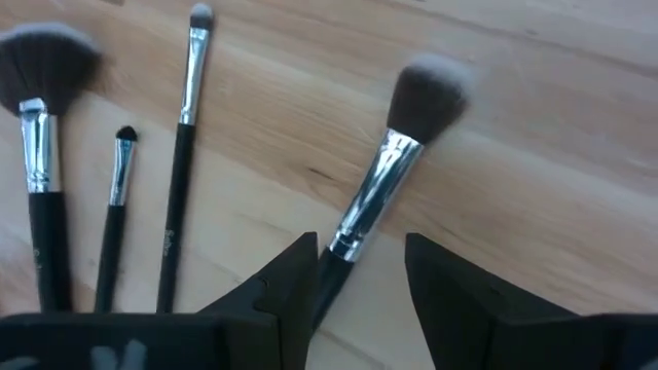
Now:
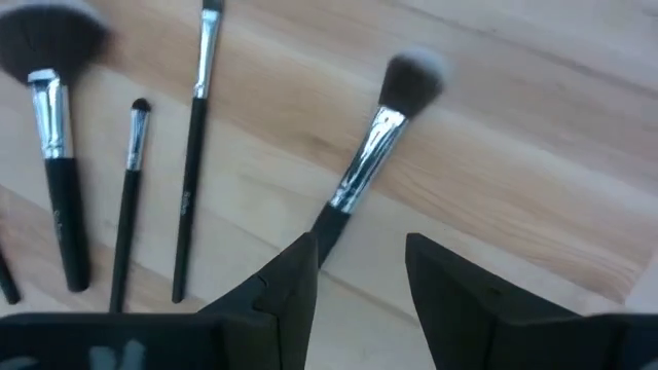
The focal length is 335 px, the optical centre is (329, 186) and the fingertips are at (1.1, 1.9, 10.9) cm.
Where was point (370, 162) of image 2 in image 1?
[377, 197]
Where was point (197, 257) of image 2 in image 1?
[183, 300]
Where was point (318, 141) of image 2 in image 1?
[317, 172]
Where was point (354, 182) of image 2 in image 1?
[357, 223]
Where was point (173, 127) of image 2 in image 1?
[160, 159]
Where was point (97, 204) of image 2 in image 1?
[81, 242]
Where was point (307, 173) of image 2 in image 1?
[304, 209]
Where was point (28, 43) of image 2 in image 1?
[19, 73]
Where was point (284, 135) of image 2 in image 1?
[279, 165]
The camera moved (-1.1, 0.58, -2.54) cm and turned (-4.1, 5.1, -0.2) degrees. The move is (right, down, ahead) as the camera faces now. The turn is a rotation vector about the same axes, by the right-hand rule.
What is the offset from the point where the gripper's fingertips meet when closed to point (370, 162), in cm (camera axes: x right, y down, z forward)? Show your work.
In image 1: (377, 197)
Lens distortion: small
Without the rotation = (377, 197) rotated by (4.1, -5.1, 0.2) degrees = (347, 173)
Parallax in x = 347 - 370 = -23 px
Pixels from centre = 347 - 329 = 18 px
Depth = (focal length · move right - pixels from centre · move ahead) / parallax = (335 · (-1.1) - 18 · (-2.54)) / (-23) = (-368.5 - (-45.72)) / (-23) = -322.78 / (-23) = 14.0 cm
Right of the camera = (x - centre x) · depth / focal length = (370 - 329) · 14.0 / 335 = 1.7 cm
Down from the camera = (y - centre y) · depth / focal length = (162 - 186) · 14.0 / 335 = -1.0 cm
Offset = (right, down, depth) - fingertips = (1.7, -1.0, 14.0) - (1.1, 1.9, 10.9) = (0.6, -2.9, 3.1) cm
Between the fingers? no
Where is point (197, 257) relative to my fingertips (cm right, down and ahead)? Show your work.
In image 1: (183, 300)
Lens distortion: small
Without the rotation = (183, 300) rotated by (4.1, -5.1, 0.2) degrees = (149, 278)
Parallax in x = 149 - 197 = -48 px
Pixels from centre = 149 - 329 = -180 px
Depth = (focal length · move right - pixels from centre · move ahead) / parallax = (335 · (-1.1) - (-180) · (-2.54)) / (-48) = (-368.5 - 457.2) / (-48) = -825.7 / (-48) = 17.2 cm
Right of the camera = (x - centre x) · depth / focal length = (197 - 329) · 17.2 / 335 = -6.8 cm
Down from the camera = (y - centre y) · depth / focal length = (257 - 186) · 17.2 / 335 = 3.6 cm
Offset = (right, down, depth) - fingertips = (-6.8, 3.6, 17.2) - (1.1, 1.9, 10.9) = (-7.9, 1.7, 6.3) cm
Between the fingers? no
